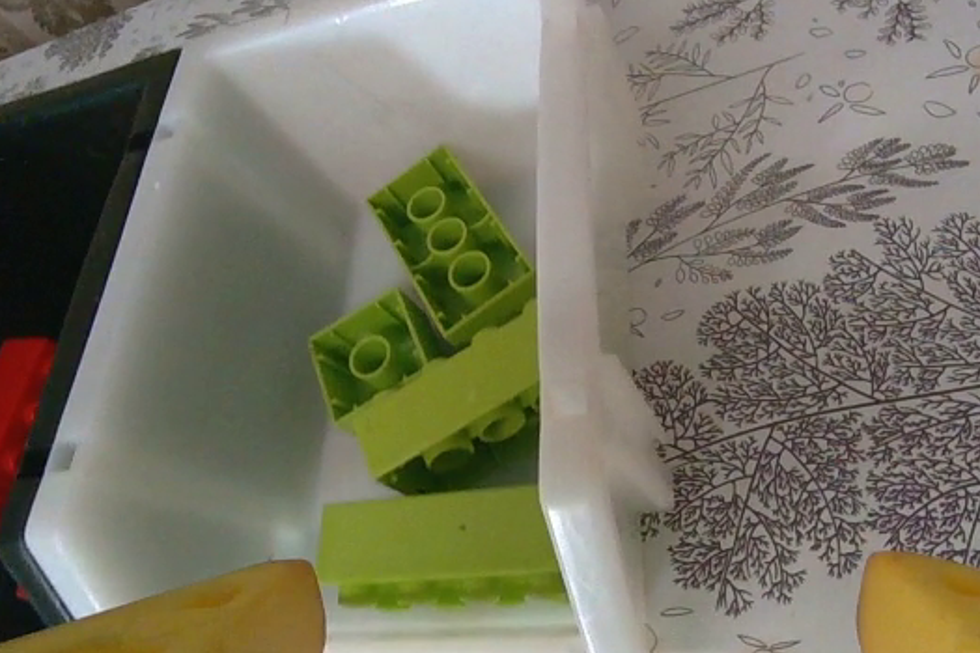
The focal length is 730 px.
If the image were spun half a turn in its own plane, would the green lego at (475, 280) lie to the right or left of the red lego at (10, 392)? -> Left.
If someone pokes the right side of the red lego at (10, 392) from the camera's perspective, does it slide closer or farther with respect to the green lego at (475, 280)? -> Farther.
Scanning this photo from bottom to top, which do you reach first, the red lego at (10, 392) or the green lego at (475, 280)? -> The red lego.
